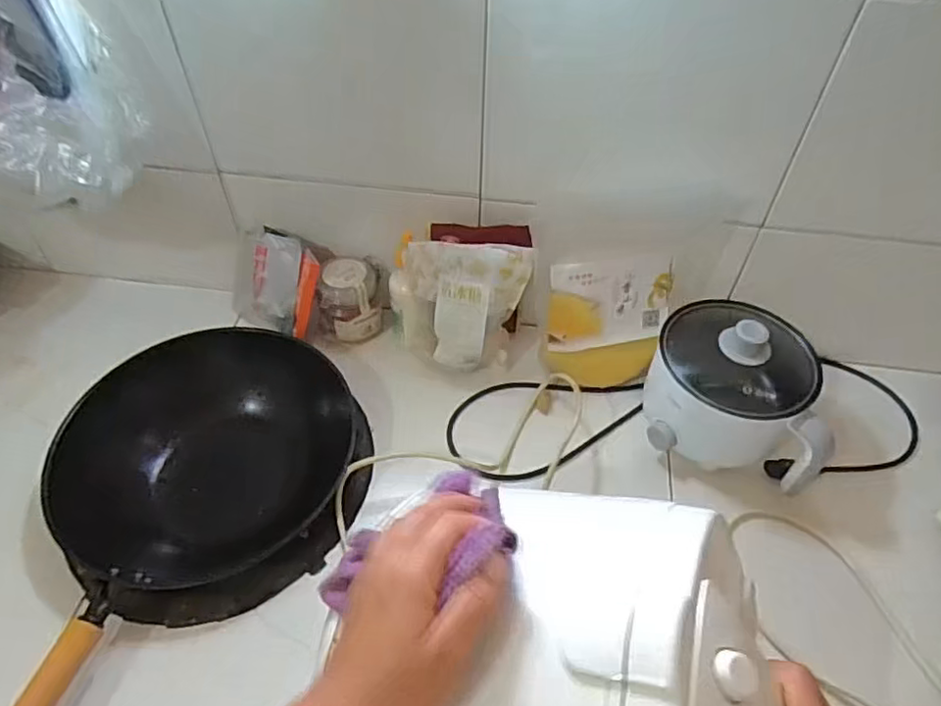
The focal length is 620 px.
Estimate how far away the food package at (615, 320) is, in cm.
77.5
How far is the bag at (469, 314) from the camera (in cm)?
77.2
